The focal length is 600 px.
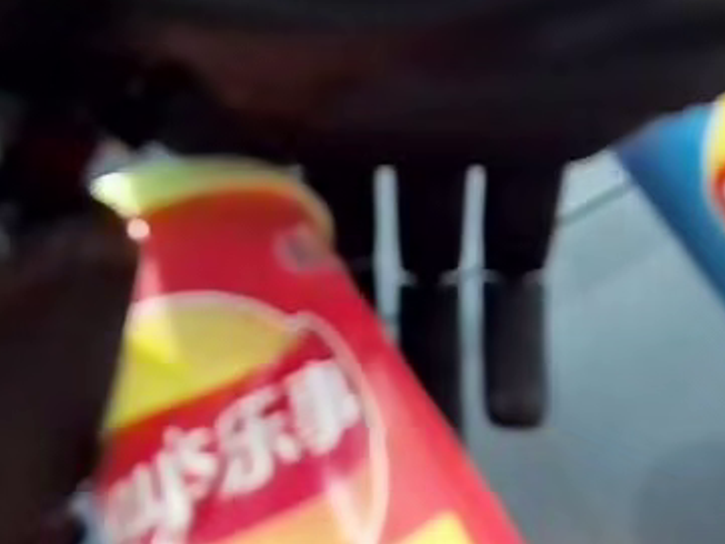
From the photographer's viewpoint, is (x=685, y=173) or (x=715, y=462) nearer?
(x=685, y=173)

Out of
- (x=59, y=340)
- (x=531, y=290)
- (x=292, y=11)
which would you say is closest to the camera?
(x=292, y=11)

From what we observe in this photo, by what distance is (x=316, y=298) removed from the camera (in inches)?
3.54

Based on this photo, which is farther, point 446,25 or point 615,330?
point 615,330

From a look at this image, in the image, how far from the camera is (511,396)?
12.8cm

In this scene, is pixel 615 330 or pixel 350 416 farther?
pixel 615 330

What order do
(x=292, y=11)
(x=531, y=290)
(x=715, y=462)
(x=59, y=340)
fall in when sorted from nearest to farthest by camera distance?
(x=292, y=11) < (x=59, y=340) < (x=531, y=290) < (x=715, y=462)

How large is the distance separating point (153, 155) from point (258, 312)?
2.5 centimetres

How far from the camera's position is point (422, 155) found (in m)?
0.073

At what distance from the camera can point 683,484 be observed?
263 mm

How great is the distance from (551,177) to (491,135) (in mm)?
47

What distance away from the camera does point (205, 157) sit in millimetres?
87

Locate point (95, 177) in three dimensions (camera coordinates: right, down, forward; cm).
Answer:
(-3.0, -1.1, 7.3)

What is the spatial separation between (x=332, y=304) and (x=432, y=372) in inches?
1.89

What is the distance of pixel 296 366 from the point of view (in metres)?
0.086

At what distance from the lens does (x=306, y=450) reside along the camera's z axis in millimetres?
84

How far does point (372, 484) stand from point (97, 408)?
39mm

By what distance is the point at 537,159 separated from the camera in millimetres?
75

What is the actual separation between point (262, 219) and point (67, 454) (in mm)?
42

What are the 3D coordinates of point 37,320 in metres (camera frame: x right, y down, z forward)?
(-0.036, 0.005, 0.070)

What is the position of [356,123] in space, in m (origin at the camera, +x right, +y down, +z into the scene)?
(-0.001, -0.016, 0.064)

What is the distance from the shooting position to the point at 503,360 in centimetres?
13.0
